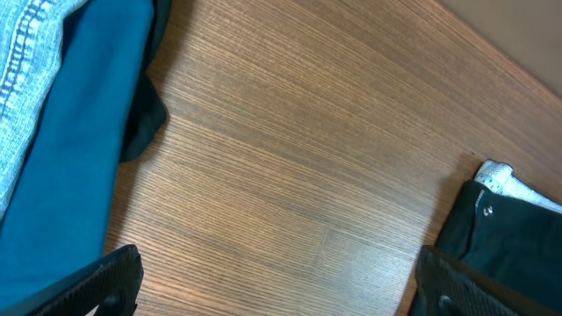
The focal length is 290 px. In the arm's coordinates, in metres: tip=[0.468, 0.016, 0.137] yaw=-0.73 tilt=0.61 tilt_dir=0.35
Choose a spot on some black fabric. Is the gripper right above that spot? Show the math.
Black fabric: at (147, 115)
Where the gripper would land: (224, 211)
Offset right in the image ≈ -0.060 m
Offset up in the image ≈ 0.072 m
Image right, in the arm's axes = (cos(yaw), sin(yaw)) = (cos(-0.73), sin(-0.73)) = (0.745, -0.667)
Image up, in the arm's axes = (-sin(yaw), cos(yaw)) = (0.667, 0.745)
Move = offset right * image right + offset up * image up = -0.060 * (0.745, -0.667) + 0.072 * (0.667, 0.745) = (0.003, 0.094) m
Target = tip + move = (0.468, 0.016) + (0.003, 0.094) = (0.471, 0.110) m
Length of the move = sqrt(0.003^2 + 0.094^2) = 0.094 m
Lined up (within 0.02 m)? 0.094 >= 0.02, so no
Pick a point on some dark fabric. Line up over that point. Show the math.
Dark fabric: at (506, 242)
Where the gripper would land: (224, 211)
Offset right in the image ≈ 0.328 m
Offset up in the image ≈ -0.044 m
Image right, in the arm's axes = (cos(yaw), sin(yaw)) = (cos(-0.73), sin(-0.73)) = (0.745, -0.667)
Image up, in the arm's axes = (-sin(yaw), cos(yaw)) = (0.667, 0.745)
Move = offset right * image right + offset up * image up = 0.328 * (0.745, -0.667) + (-0.044) * (0.667, 0.745) = (0.215, -0.252) m
Target = tip + move = (0.468, 0.016) + (0.215, -0.252) = (0.683, -0.236) m
Length of the move = sqrt(0.215^2 + (-0.252)^2) = 0.331 m
Lined up before the move (within 0.02 m)? 0.331 >= 0.02, so no
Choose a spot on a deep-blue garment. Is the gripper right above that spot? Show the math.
Deep-blue garment: at (54, 229)
Where the gripper would land: (224, 211)
Offset right in the image ≈ -0.111 m
Offset up in the image ≈ -0.007 m
Image right, in the arm's axes = (cos(yaw), sin(yaw)) = (cos(-0.73), sin(-0.73)) = (0.745, -0.667)
Image up, in the arm's axes = (-sin(yaw), cos(yaw)) = (0.667, 0.745)
Move = offset right * image right + offset up * image up = -0.111 * (0.745, -0.667) + (-0.007) * (0.667, 0.745) = (-0.087, 0.069) m
Target = tip + move = (0.468, 0.016) + (-0.087, 0.069) = (0.381, 0.085) m
Length of the move = sqrt((-0.087)^2 + 0.069^2) = 0.111 m
Lined up (within 0.02 m)? 0.111 >= 0.02, so no
